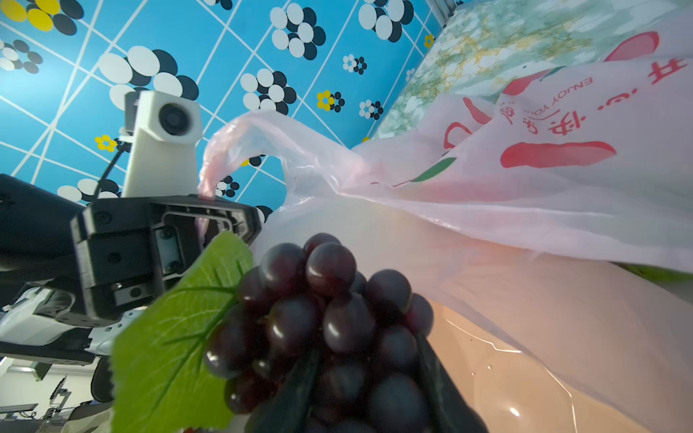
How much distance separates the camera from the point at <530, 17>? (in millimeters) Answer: 399 millimeters
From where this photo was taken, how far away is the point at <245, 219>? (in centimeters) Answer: 14.4 centimeters
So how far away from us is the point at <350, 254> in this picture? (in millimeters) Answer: 89 millimeters
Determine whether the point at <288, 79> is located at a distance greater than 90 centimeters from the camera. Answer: No
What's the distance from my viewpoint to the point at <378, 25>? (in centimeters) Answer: 59.6 centimeters
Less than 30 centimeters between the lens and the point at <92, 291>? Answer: Yes
